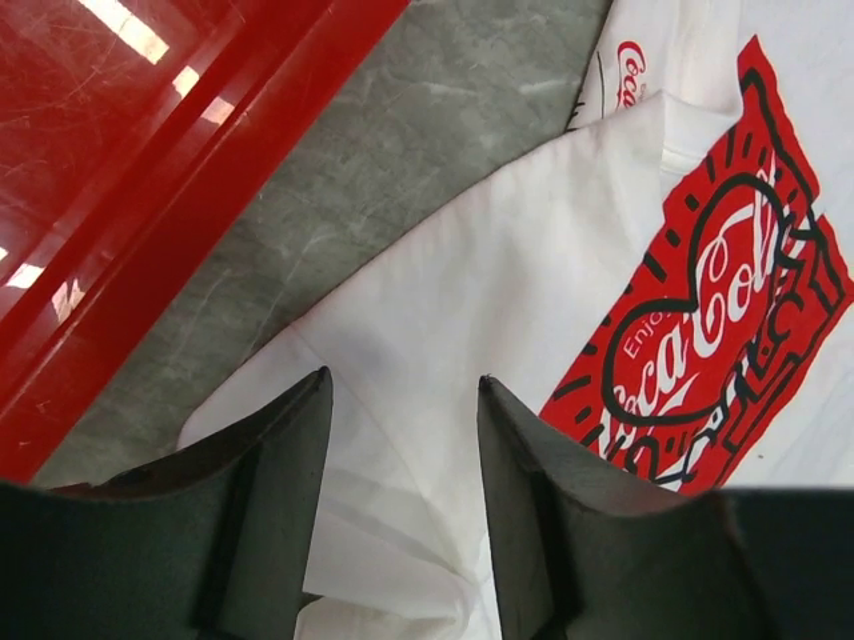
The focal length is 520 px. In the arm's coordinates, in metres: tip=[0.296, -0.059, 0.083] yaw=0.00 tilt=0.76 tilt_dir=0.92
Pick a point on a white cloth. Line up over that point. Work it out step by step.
White cloth: at (502, 286)
Going straight down, the gripper lands at: (321, 320)
Offset right in the picture ≈ 0.087 m
Offset up in the picture ≈ 0.006 m
Picture right, in the arm's axes = (cos(yaw), sin(yaw)) = (cos(0.00), sin(0.00)) = (1.000, 0.000)
Picture up, in the arm's axes = (-sin(yaw), cos(yaw)) = (0.000, 1.000)
Move = offset right · picture right + offset up · picture up = 0.087 · (1.000, 0.000) + 0.006 · (0.000, 1.000) = (0.087, 0.006) m
Target = tip + move = (0.296, -0.059) + (0.087, 0.006) = (0.383, -0.053) m
Distance to move = √(0.087² + 0.006²) = 0.087 m
Lined up already (within 0.02 m)? 0.087 ≥ 0.02, so no
